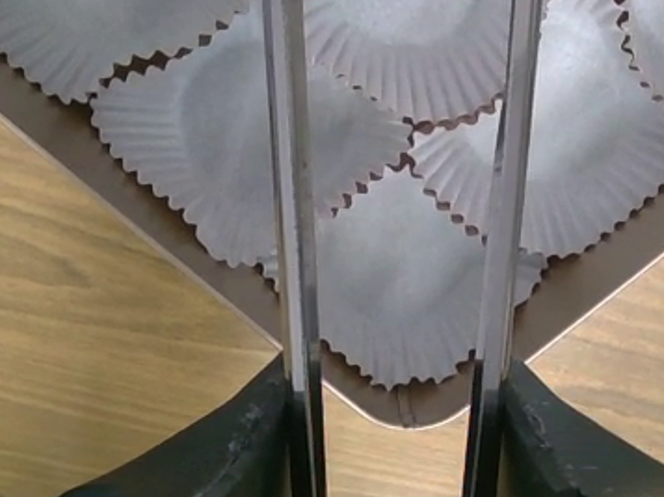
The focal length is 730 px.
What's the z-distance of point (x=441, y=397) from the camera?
Roughly 21.4cm

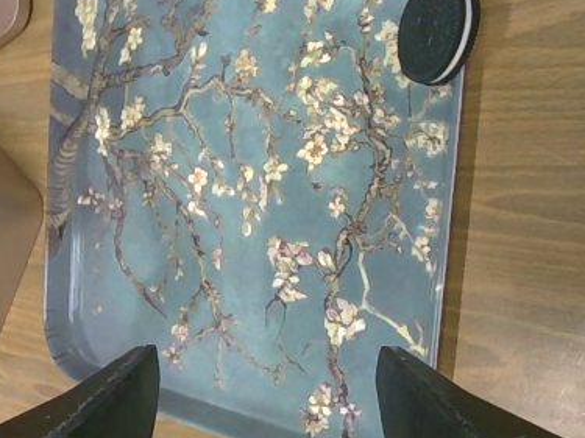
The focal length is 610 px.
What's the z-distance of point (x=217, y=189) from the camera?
Roughly 36.9cm

